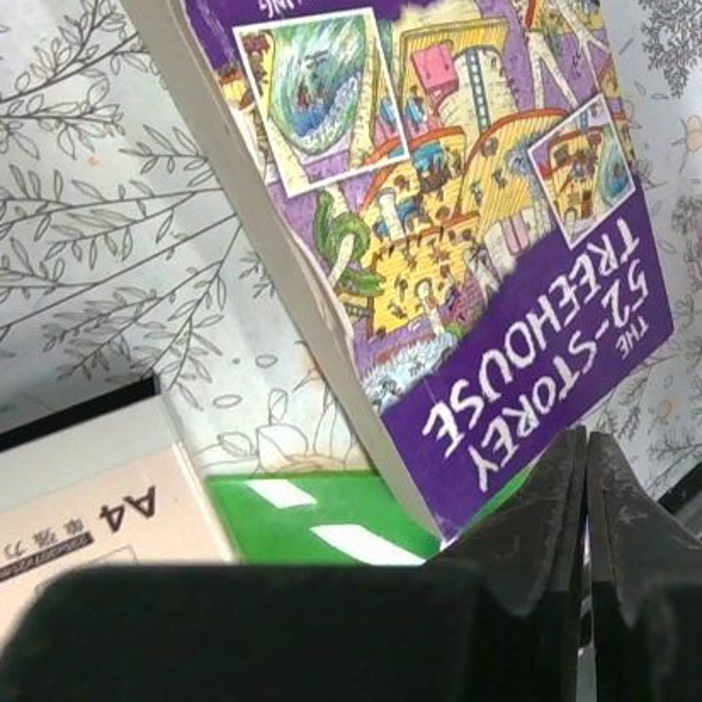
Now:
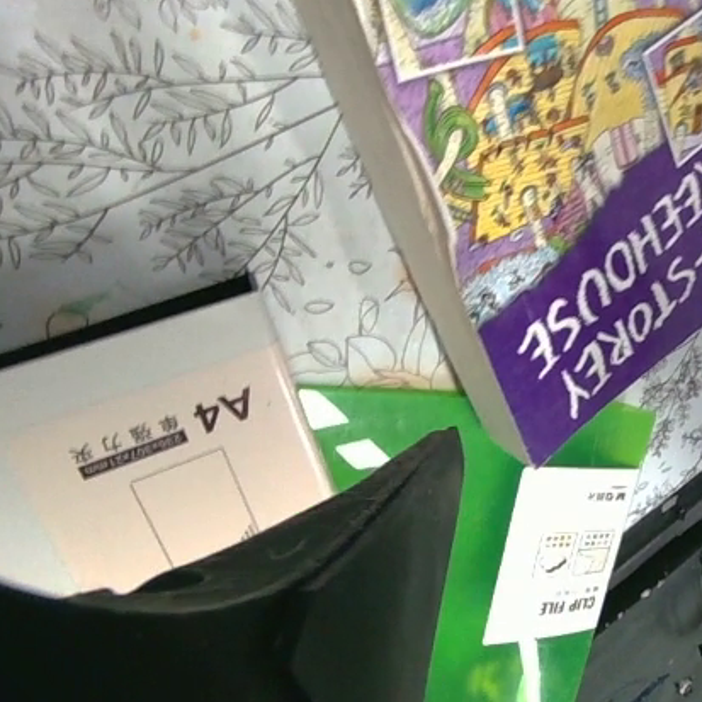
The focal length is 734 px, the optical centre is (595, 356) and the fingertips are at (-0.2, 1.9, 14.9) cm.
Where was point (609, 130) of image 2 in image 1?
[499, 221]
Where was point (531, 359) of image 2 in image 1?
[436, 438]
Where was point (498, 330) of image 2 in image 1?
[401, 414]
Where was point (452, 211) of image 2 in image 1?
[348, 309]
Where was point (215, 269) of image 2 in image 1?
[120, 373]
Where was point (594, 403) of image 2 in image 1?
[503, 475]
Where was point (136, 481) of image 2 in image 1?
[41, 585]
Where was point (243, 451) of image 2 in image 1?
[151, 547]
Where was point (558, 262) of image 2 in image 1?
[457, 346]
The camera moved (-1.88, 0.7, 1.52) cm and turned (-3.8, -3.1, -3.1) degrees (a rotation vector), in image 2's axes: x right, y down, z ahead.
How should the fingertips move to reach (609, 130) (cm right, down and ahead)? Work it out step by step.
In image 1: (499, 221)
Lens distortion: small
Corrected for the turn = (499, 221) rotated by (3.8, 3.1, 3.1) degrees = (547, 167)
Parallax in x = 547 − 609 = -62 px
Pixels from centre = 547 − 595 = -48 px
Depth = (focal length × move right − pixels from centre × move ahead) / parallax = (734 × (-1.88) − (-48) × 1.52) / (-62) = (-1379.92 − (-72.96)) / (-62) = -1306.96 / (-62) = 21.1 cm
Right of the camera = (x − centre x) × depth / focal length = (609 − 595) × 21.1 / 734 = 0.4 cm
Down from the camera = (y − centre y) × depth / focal length = (130 − 356) × 21.1 / 734 = -6.5 cm
Offset = (right, down, depth) − fingertips = (0.4, -6.5, 21.1) − (-0.2, 1.9, 14.9) = (0.6, -8.4, 6.2) cm
Between the fingers? no
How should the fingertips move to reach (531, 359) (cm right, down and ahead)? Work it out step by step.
In image 1: (436, 438)
Lens distortion: small
Corrected for the turn = (436, 438) rotated by (3.8, 3.1, 3.1) degrees = (475, 381)
Parallax in x = 475 − 531 = -56 px
Pixels from centre = 475 − 595 = -120 px
Depth = (focal length × move right − pixels from centre × move ahead) / parallax = (734 × (-1.88) − (-120) × 1.52) / (-56) = (-1379.92 − (-182.4)) / (-56) = -1197.52 / (-56) = 21.4 cm
Right of the camera = (x − centre x) × depth / focal length = (531 − 595) × 21.4 / 734 = -1.9 cm
Down from the camera = (y − centre y) × depth / focal length = (359 − 356) × 21.4 / 734 = 0.1 cm
Offset = (right, down, depth) − fingertips = (-1.9, 0.1, 21.4) − (-0.2, 1.9, 14.9) = (-1.7, -1.8, 6.5) cm
Between the fingers? no
